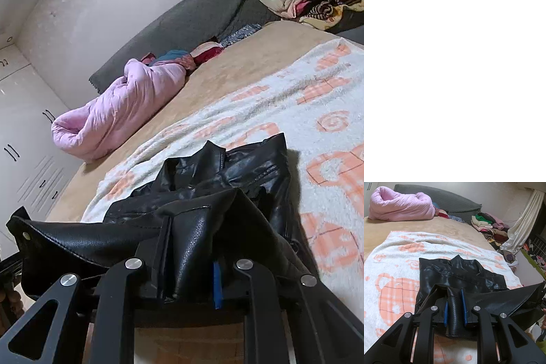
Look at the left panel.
Input: What's the additional depth of the spot at (113, 144) compared with the jacket at pixel (225, 178) in cm?
Output: 84.6 cm.
Input: Estimate depth: the spot at (156, 180). Report lengths in cm.
Output: 50.8 cm.
Input: For this image, determine the depth of the spot at (290, 221). Report lengths in cm.
Output: 22.2 cm.
Input: Which is nearer in depth, the spot at (122, 191) or the spot at (48, 183)?
Output: The spot at (122, 191).
Input: Give me the depth of the spot at (87, 79). Report lengths in cm.
Output: 232.5 cm.
